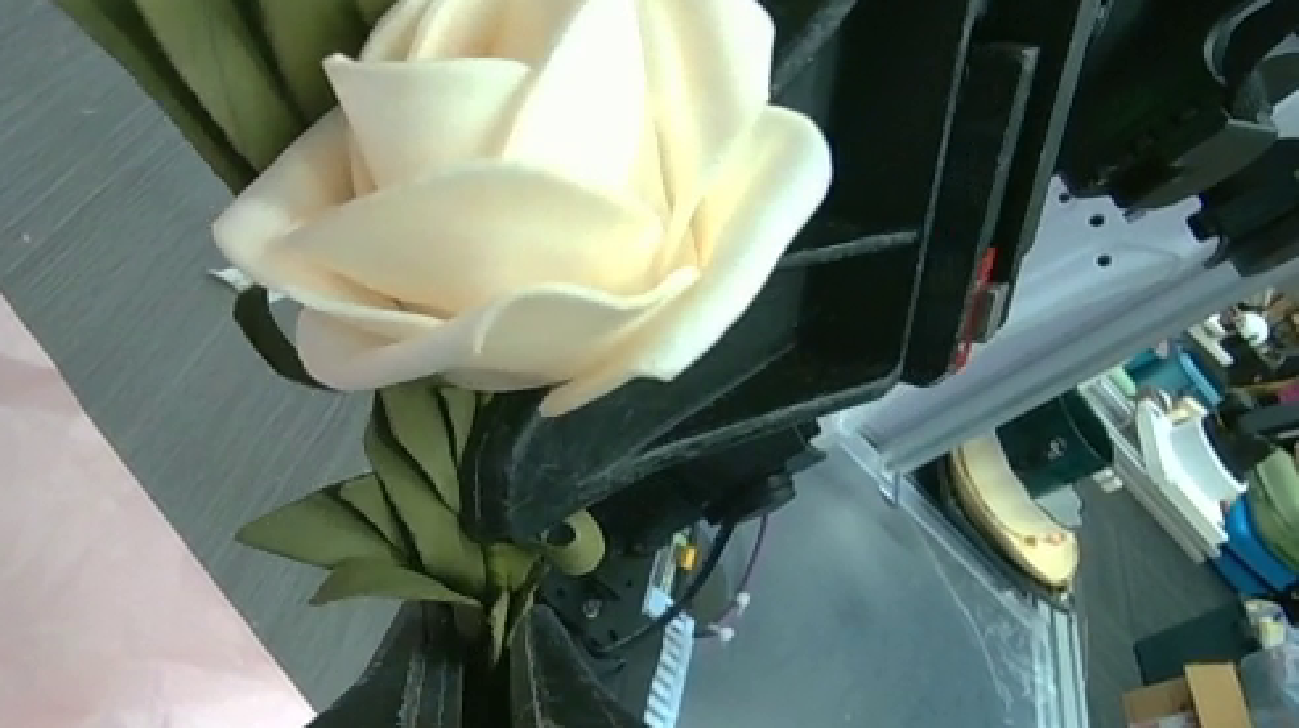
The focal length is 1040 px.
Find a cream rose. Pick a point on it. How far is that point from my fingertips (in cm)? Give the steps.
Where the fingertips would meet: pixel (481, 612), depth ≈ 14.9 cm
Cream rose: pixel (550, 188), depth ≈ 8.1 cm
Ahead = object depth - fingertip depth = 8.1 - 14.9 = -6.8 cm
Right of the fingertips ≈ 0.7 cm
Down from the fingertips ≈ -4.1 cm
Total distance = √(ahead² + right² + down²) = √((-6.8)² + 0.7² + (-4.1)²) = 8.0 cm
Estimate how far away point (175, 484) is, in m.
0.456
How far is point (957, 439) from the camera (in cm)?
87.9
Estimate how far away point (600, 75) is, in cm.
8.4
